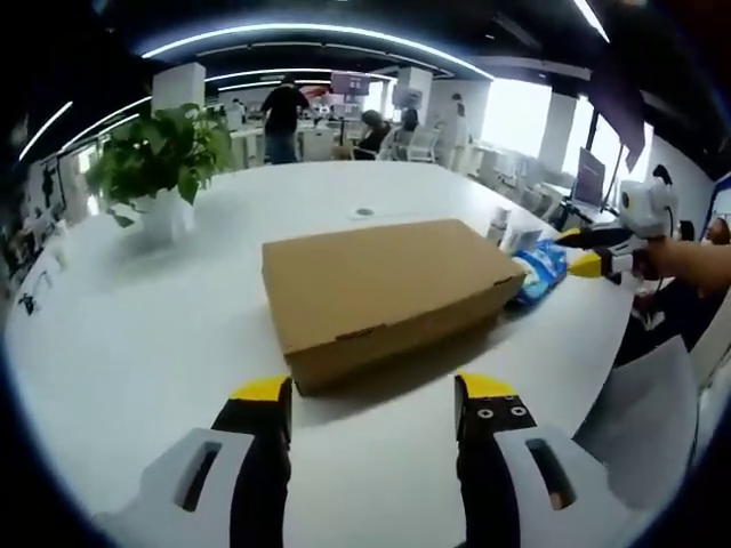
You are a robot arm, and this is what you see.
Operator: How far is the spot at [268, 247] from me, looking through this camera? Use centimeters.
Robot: 25.6 centimeters
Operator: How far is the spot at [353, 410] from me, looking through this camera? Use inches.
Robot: 8.2 inches
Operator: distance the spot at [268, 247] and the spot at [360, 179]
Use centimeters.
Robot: 62.3 centimeters
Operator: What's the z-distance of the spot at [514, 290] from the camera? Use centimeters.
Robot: 27.9 centimeters
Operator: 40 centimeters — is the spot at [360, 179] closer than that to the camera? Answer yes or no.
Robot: no
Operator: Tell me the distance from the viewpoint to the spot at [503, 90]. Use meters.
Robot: 3.662 meters
